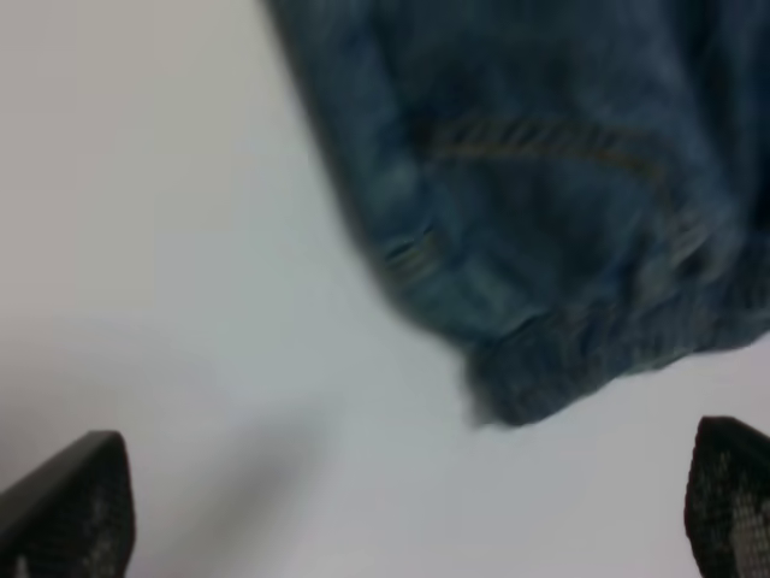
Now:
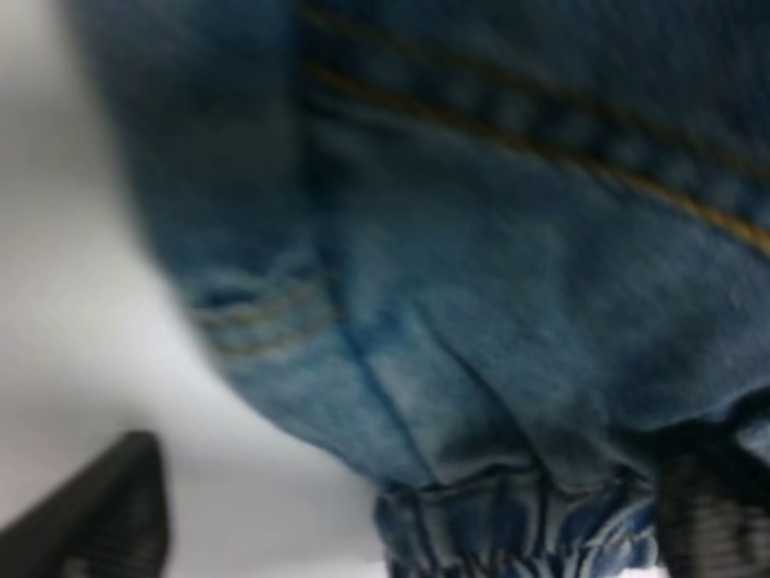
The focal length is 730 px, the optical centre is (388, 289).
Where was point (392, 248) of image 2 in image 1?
[460, 213]
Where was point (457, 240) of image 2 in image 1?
[485, 200]
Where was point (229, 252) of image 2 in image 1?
[398, 234]
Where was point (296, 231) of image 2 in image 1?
[422, 217]
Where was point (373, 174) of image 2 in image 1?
[447, 183]
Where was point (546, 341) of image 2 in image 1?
[534, 234]
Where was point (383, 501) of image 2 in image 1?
[483, 357]
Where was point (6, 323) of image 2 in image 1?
[309, 298]
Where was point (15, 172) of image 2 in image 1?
[311, 227]
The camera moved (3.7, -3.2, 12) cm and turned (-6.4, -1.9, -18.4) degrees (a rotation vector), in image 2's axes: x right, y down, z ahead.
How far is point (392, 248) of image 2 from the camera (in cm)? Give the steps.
Match in image 1: (460, 213)
Lens distortion: small
Without the rotation = (460, 213) rotated by (6.4, 1.9, 18.4) degrees = (519, 161)
Shift in x = 519 - 392 = 127 px
Pixels from centre = 519 - 388 = 131 px
Depth = (focal length * move right - pixels from centre * move ahead) / shift = (730 * 3.7 - 131 * 12) / 127 = (2701 - 1572) / 127 = 1129 / 127 = 8.9 cm
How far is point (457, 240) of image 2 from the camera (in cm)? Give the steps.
Match in image 1: (485, 200)
Lens distortion: small
Without the rotation = (485, 200) rotated by (6.4, 1.9, 18.4) degrees = (548, 157)
Shift in x = 548 - 457 = 91 px
Pixels from centre = 548 - 388 = 160 px
Depth = (focal length * move right - pixels from centre * move ahead) / shift = (730 * 3.7 - 160 * 12) / 91 = (2701 - 1920) / 91 = 781 / 91 = 8.6 cm
